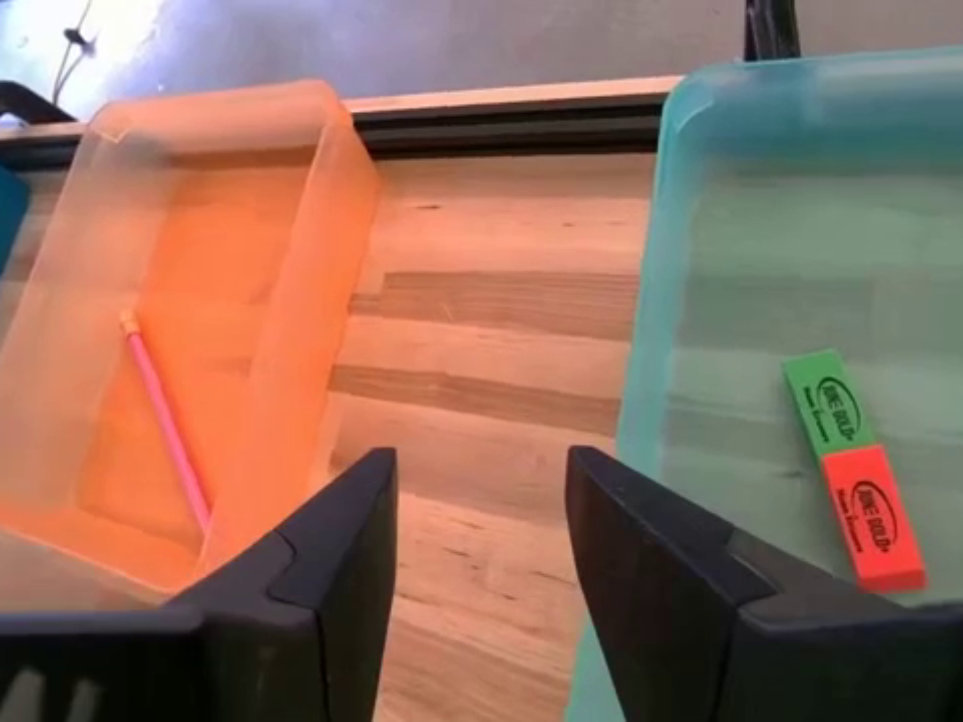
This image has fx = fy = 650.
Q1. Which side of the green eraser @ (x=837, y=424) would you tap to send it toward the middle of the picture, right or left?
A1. Right.

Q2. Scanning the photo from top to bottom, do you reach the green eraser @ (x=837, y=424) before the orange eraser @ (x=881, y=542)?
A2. Yes.

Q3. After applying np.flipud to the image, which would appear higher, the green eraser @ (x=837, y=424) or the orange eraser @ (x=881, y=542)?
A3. The orange eraser.

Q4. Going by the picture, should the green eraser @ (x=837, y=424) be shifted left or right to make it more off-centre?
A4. Right.

